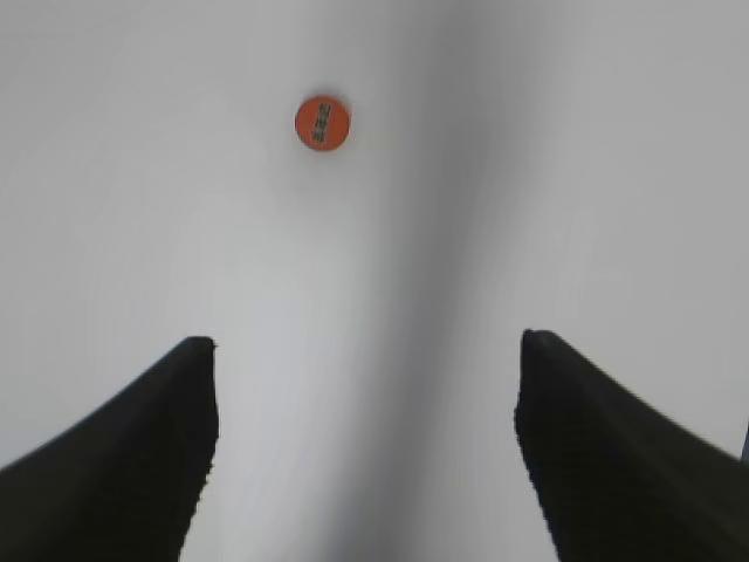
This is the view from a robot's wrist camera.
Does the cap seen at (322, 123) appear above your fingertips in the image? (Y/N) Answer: Y
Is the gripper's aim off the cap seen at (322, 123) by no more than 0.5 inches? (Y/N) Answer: N
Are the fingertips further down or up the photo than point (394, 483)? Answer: up
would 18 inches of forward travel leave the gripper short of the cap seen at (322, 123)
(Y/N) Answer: N
